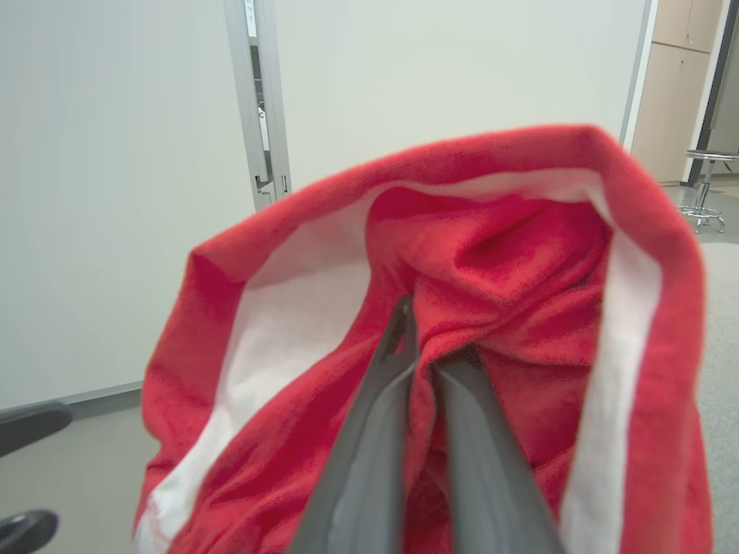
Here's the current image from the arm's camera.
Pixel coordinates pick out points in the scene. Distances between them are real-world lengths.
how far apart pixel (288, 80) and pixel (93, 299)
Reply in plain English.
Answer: The estimated distance from pixel (93, 299) to pixel (288, 80) is 59.5 cm.
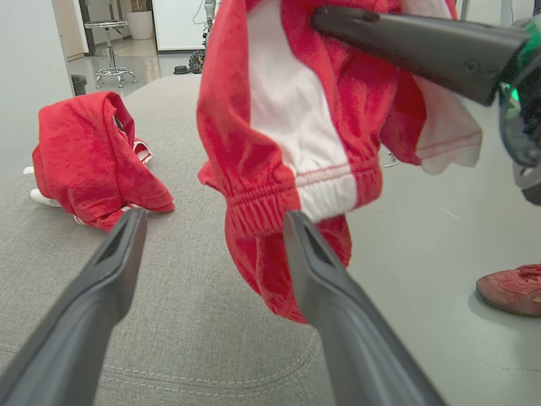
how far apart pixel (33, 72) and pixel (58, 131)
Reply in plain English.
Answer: The estimated distance from pixel (58, 131) to pixel (33, 72) is 89.4 cm.
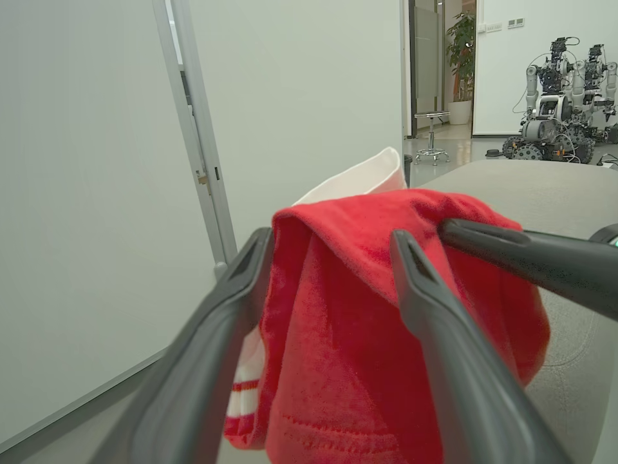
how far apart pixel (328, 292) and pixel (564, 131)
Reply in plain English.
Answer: The estimated distance from pixel (564, 131) to pixel (328, 292) is 291.6 cm.
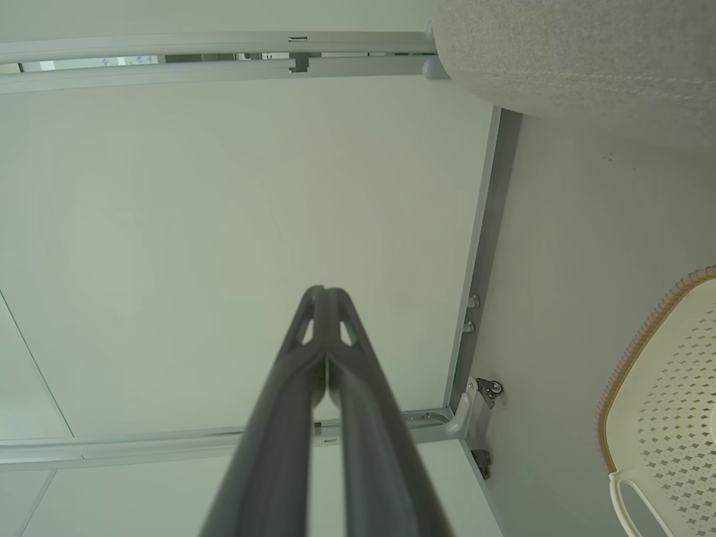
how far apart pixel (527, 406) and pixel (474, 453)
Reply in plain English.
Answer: The estimated distance from pixel (474, 453) to pixel (527, 406) is 29.3 cm.
